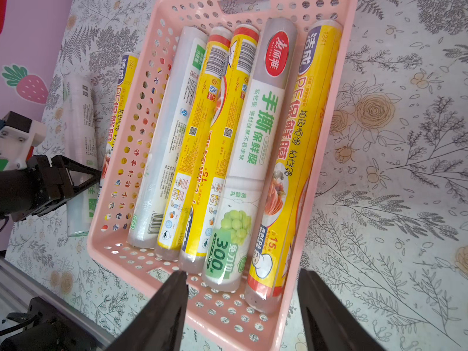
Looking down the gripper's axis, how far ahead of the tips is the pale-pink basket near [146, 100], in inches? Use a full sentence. Only counting the approach direction, the pale-pink basket near [146, 100] is forward of the fingertip plane by 9.4 in.
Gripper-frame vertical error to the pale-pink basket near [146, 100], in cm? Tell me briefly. Move the gripper 4.8 cm up.
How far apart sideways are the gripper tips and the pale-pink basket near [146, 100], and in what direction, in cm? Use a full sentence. Compared with the fingertips, the pale-pink basket near [146, 100] sits off to the side by 14.1 cm left.
